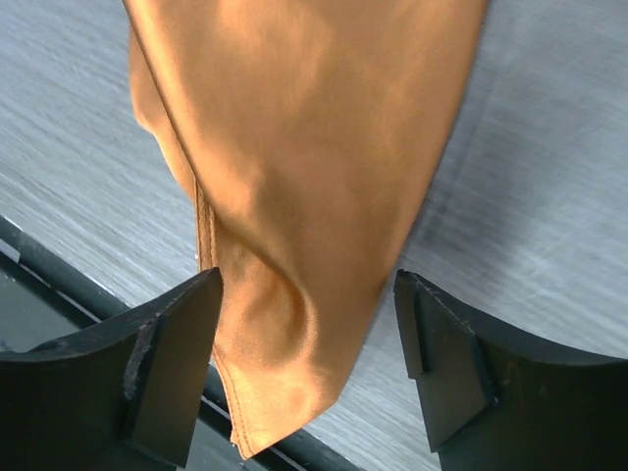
What is the depth value of the point at (381, 36)? Answer in cm. Tell me briefly.
Maybe 13.9 cm.
What is the depth value of the point at (183, 234)? Answer in cm. Tell me briefly.
Maybe 20.5 cm.
What is the depth value of the point at (314, 70)? Answer in cm. Tell me briefly.
Maybe 14.6 cm.
What is the depth value of the point at (187, 24)? Answer in cm. Tell me briefly.
Maybe 15.5 cm.
What is the depth value of the point at (130, 96)? Answer in cm. Tell me briefly.
Maybe 19.5 cm.
